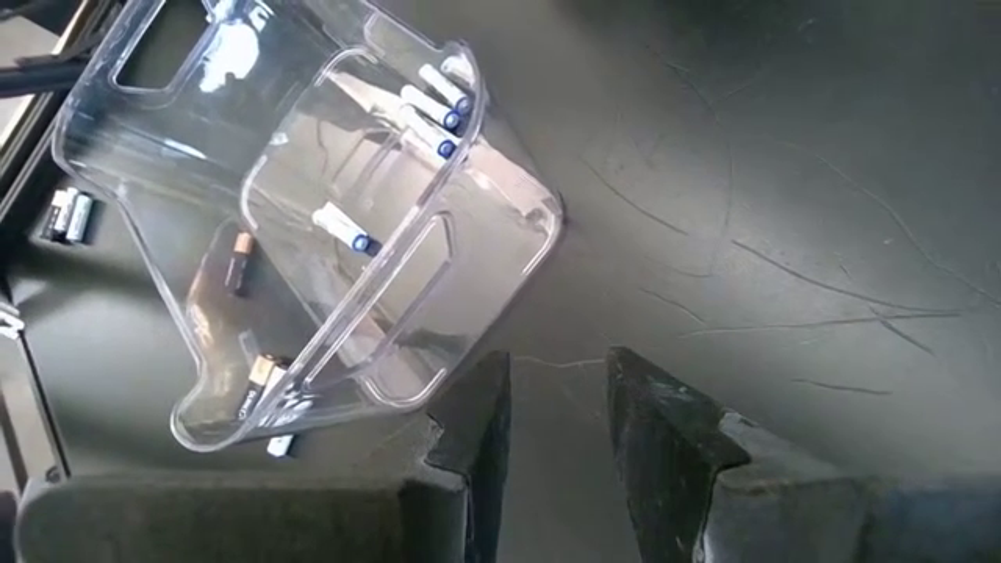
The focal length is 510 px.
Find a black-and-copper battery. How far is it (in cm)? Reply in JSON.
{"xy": [244, 241], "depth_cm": 34.3}
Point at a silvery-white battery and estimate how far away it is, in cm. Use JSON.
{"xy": [82, 202], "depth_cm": 45.7}
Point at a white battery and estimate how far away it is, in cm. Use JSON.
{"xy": [432, 77], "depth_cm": 30.4}
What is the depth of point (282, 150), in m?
0.354
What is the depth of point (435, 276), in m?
0.187
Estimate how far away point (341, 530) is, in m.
0.037
